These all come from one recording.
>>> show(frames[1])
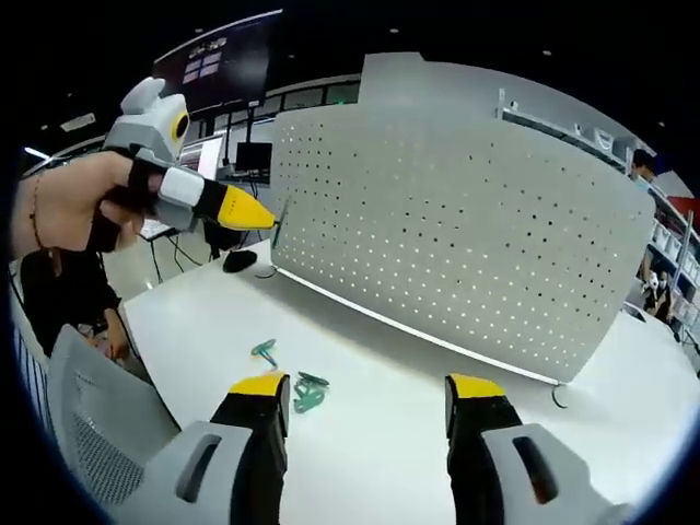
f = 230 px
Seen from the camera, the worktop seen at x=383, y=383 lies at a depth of 30 centimeters.
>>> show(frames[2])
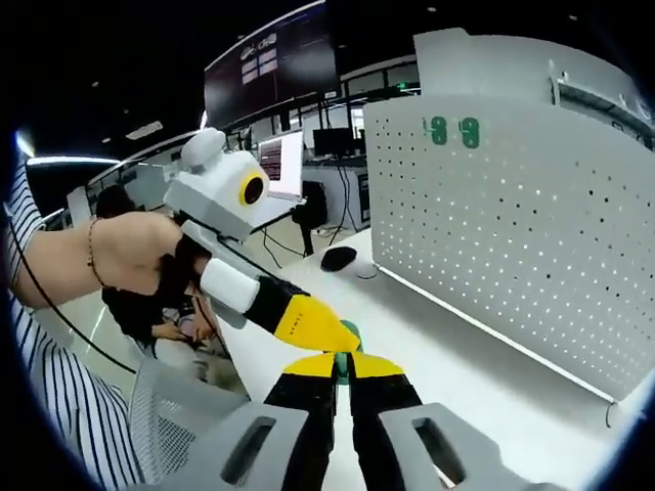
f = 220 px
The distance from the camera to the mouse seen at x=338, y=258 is 57 centimeters.
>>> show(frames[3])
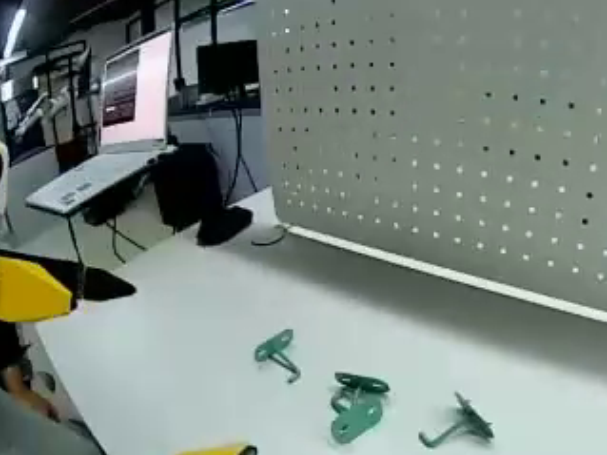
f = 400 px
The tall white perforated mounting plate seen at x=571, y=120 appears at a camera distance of 27 centimeters.
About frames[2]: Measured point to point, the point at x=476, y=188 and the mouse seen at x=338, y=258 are 38 centimeters apart.
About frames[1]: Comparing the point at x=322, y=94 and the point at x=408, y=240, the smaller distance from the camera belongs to the point at x=408, y=240.
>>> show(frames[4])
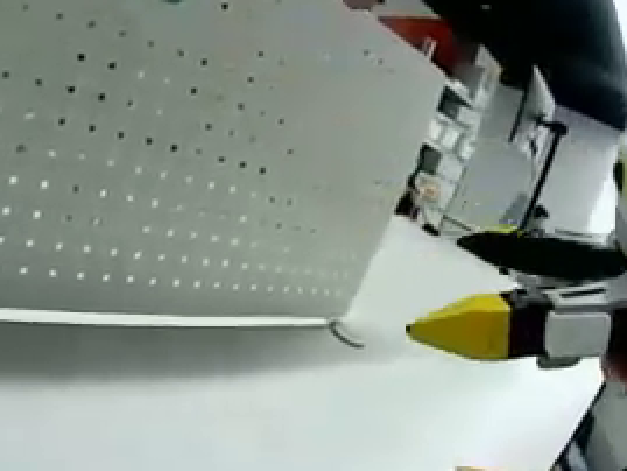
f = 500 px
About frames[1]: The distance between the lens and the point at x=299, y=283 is 51 centimeters.
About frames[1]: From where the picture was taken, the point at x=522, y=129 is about 21 centimeters away.
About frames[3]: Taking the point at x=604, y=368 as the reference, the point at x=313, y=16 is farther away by 18 centimeters.
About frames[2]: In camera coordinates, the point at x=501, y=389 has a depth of 21 centimeters.
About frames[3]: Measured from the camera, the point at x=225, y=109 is 259 centimeters away.
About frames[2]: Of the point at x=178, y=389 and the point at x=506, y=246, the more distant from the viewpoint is the point at x=506, y=246.
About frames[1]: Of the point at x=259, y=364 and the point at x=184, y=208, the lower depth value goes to the point at x=184, y=208.
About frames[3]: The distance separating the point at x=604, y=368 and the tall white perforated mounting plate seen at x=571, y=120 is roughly 22 centimeters.
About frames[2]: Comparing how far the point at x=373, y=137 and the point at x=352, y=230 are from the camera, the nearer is the point at x=373, y=137.
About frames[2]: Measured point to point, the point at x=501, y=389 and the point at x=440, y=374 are 11 centimeters apart.
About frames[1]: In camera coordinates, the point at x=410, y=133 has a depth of 29 centimeters.
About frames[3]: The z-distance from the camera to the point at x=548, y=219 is 32 centimeters.
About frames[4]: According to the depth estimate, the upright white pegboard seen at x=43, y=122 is 32 centimeters from the camera.
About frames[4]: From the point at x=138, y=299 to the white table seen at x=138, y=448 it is 18 centimeters.
